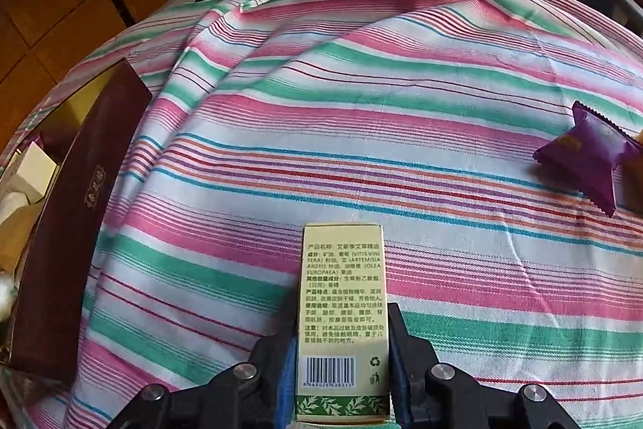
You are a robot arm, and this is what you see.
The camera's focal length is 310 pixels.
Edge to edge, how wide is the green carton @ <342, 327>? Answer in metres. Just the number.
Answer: 0.031
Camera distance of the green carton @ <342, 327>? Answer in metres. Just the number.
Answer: 0.102
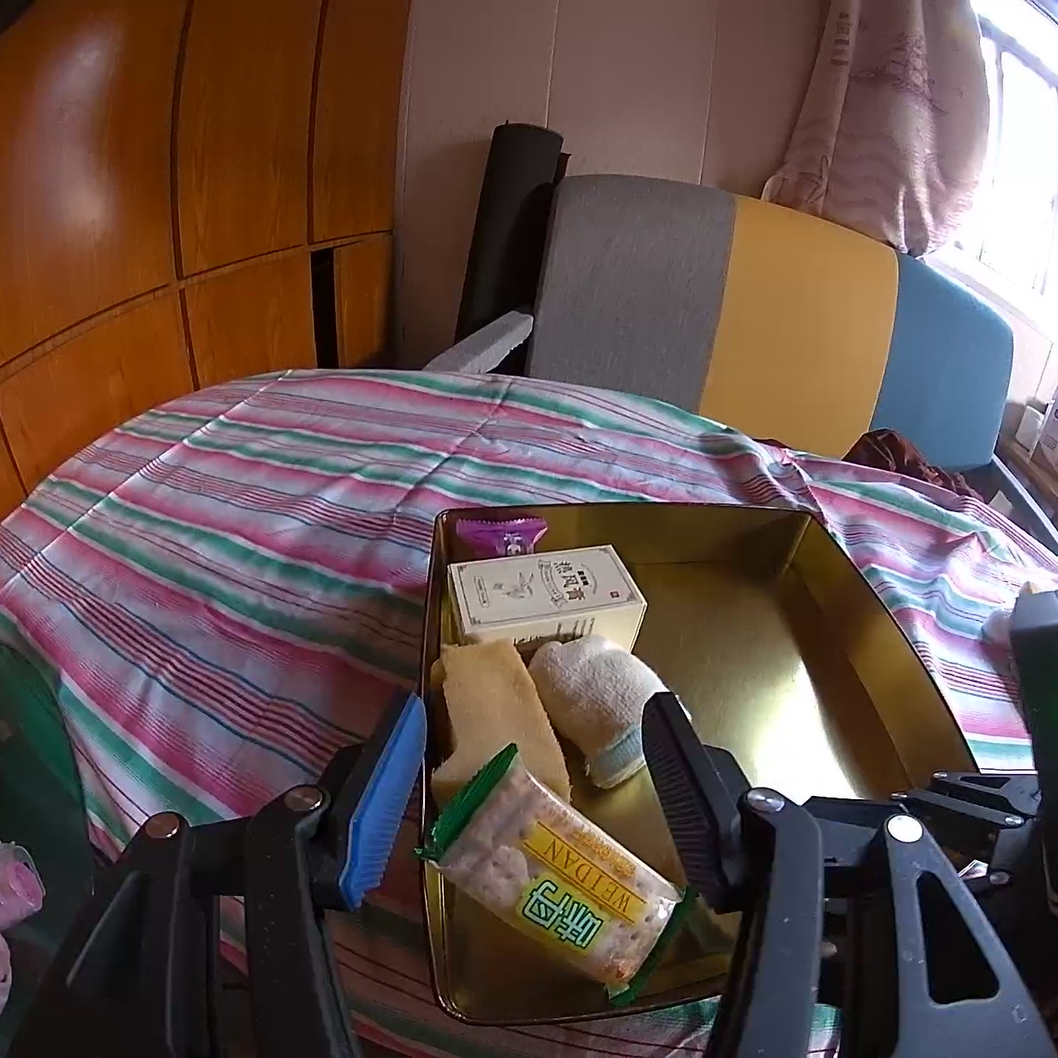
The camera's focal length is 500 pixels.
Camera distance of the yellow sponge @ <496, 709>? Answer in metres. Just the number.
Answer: 0.211
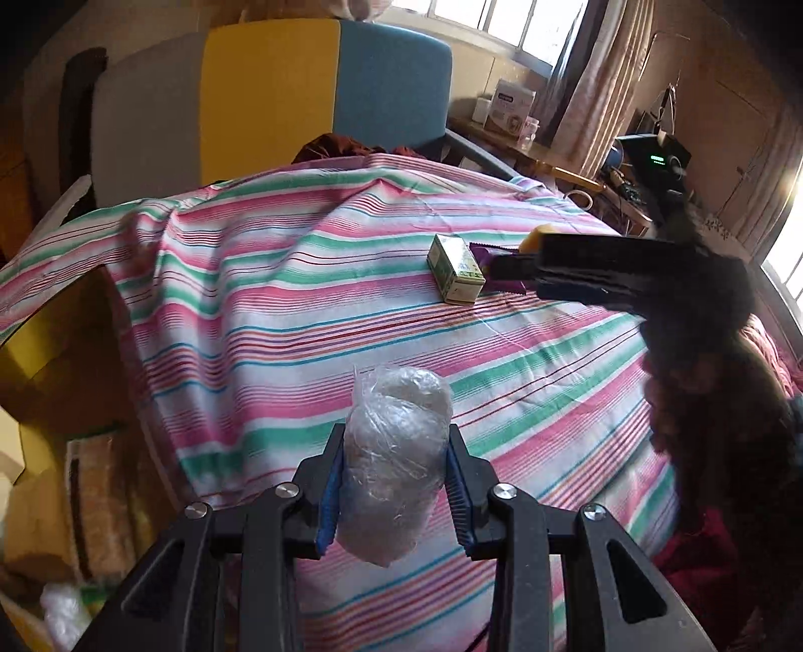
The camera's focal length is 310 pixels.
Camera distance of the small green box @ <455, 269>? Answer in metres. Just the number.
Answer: 0.278
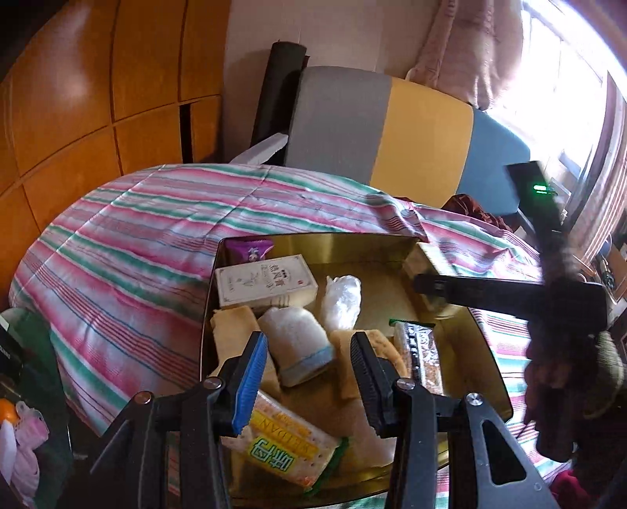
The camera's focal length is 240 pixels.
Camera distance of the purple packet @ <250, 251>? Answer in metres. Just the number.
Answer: 0.285
